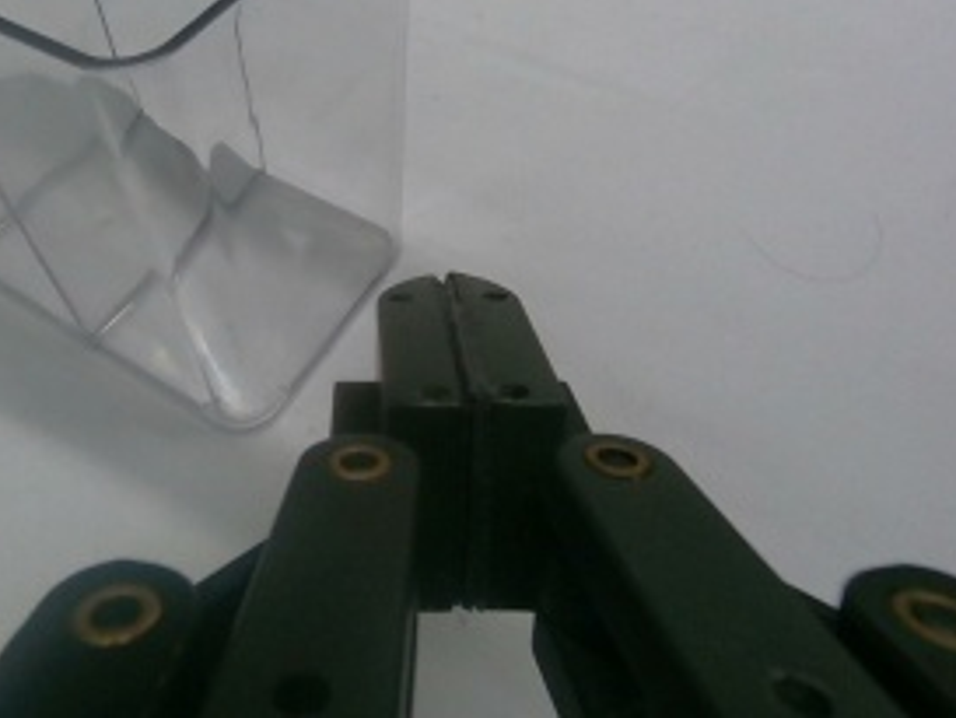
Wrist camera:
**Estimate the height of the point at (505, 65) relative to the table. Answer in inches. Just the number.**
0.0

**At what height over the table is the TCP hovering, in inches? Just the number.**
1.5

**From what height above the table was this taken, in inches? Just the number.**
5.3

